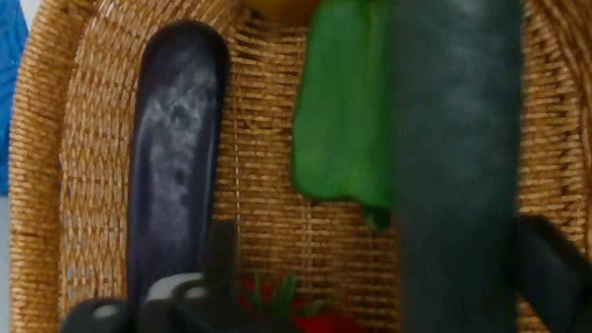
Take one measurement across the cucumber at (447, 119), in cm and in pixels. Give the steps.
True span ~ 3.1 cm
Opposite edges: (393, 120), (520, 118)
Apparent span = sqrt((520 - 393)**2 + (120 - 118)**2) = 127 px
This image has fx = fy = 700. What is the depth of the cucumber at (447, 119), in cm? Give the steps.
Depth = focal length * true span / apparent span = 700 * 3.1 / 127 = 17.1 cm
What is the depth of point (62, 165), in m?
0.29
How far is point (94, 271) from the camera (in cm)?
29.7
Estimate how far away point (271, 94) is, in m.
0.31
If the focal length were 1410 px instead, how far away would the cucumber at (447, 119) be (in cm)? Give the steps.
Depth = focal length * true span / apparent span = 1410 * 3.1 / 127 = 34.4 cm
